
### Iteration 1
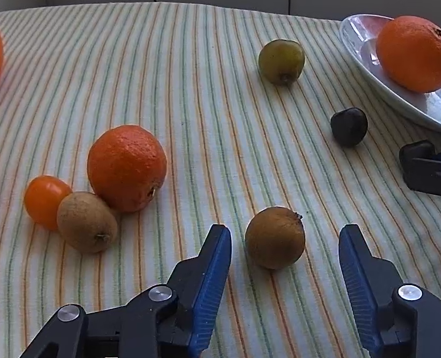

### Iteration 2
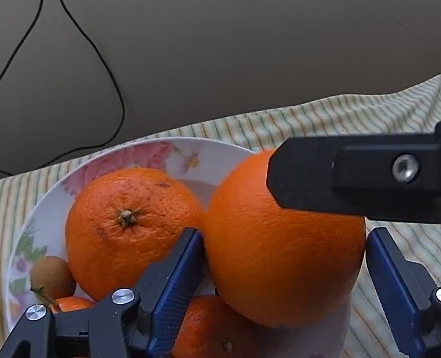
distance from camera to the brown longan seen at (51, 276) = 131 mm
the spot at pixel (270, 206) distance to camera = 96 mm
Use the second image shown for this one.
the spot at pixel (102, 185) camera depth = 140 mm
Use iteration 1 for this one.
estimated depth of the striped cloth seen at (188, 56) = 224 mm
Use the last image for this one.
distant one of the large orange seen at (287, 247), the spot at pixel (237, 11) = the spot at pixel (237, 11)
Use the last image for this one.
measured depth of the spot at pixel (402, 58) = 508 mm
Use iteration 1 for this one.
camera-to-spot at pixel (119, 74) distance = 209 mm
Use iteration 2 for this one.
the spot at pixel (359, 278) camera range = 165 mm
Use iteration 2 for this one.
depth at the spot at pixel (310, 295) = 91 mm
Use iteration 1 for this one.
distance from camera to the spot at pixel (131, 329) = 73 mm
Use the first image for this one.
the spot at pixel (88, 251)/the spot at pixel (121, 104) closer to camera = the spot at pixel (88, 251)
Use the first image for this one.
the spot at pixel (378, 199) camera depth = 164 mm
